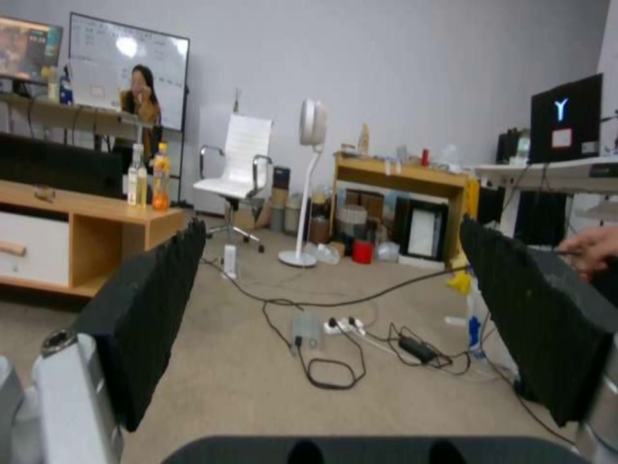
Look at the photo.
**Question:** Taking 9 m as the threshold, is the spot at [318, 89] beyond it from the camera?
**Answer:** No.

**Question:** The spot at [318, 89] is how far from the spot at [324, 237]? Roughly is fine.
**Answer:** About 1.8 m apart.

**Question:** please estimate depth for the spot at [390, 303]
Roughly is fine.
**Answer:** The spot at [390, 303] sits about 2.1 m away.

**Question:** which of the spot at [230, 196] and the spot at [176, 138] does the camera see from farther away
**Answer:** That's the spot at [176, 138].

**Question:** Which one's further back, the spot at [324, 237] or the spot at [20, 147]?
**Answer:** The spot at [324, 237], I'd say.

**Question:** The spot at [176, 138] and the spot at [230, 196]: distance? Roughly is fine.
**Answer:** ~2.1 m

**Question:** please estimate depth for the spot at [503, 370]
Roughly is fine.
**Answer:** It's about 1.5 m away.

